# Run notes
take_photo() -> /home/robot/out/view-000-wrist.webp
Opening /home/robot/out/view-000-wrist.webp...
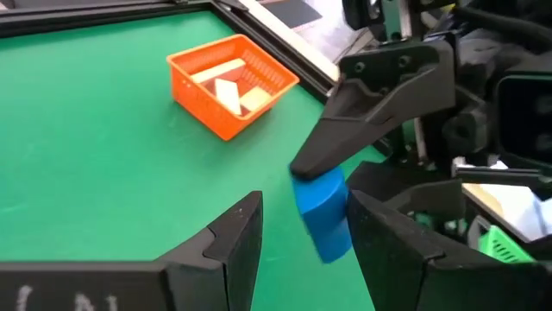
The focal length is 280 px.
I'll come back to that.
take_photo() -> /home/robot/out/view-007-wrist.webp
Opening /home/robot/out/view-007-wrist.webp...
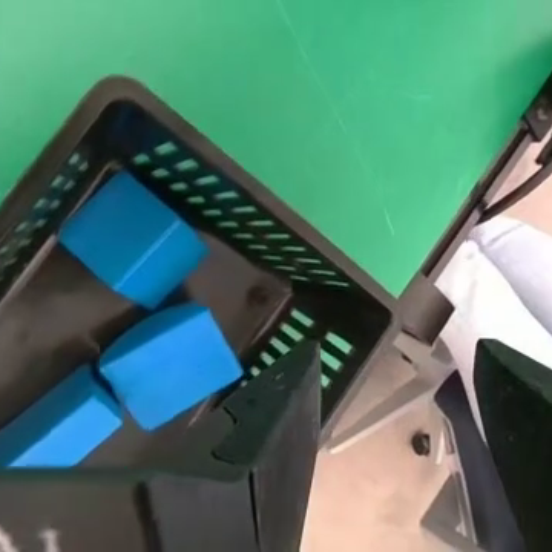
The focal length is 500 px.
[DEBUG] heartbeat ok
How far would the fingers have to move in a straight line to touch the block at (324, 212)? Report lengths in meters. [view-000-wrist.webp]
0.008 metres
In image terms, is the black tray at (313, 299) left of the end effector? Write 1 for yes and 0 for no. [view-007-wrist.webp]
1
